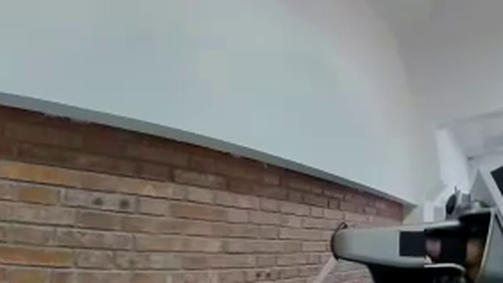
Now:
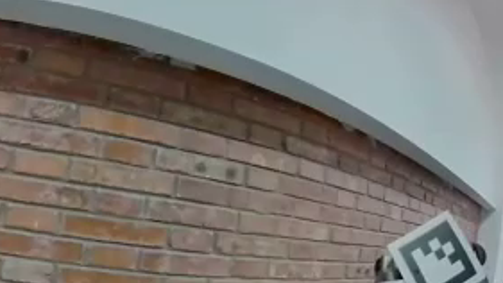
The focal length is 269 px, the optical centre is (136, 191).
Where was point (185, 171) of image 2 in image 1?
[85, 205]
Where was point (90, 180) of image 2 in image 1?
[8, 217]
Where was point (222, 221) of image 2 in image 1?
[119, 242]
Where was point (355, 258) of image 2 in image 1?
[252, 264]
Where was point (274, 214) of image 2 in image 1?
[167, 233]
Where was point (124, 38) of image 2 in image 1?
[27, 107]
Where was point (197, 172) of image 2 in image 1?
[95, 206]
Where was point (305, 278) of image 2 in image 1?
out of view
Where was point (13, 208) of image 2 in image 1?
out of view
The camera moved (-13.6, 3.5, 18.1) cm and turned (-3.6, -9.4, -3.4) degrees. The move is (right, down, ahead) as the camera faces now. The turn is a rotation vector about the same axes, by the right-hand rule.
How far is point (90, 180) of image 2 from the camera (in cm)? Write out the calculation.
Same point in image 1: (8, 217)
Lens distortion: too large to triangulate
Depth by eye ~ 57.0 cm
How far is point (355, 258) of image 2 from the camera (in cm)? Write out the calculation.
Same point in image 1: (252, 264)
Lens distortion: too large to triangulate
Depth by eye ~ 76.0 cm
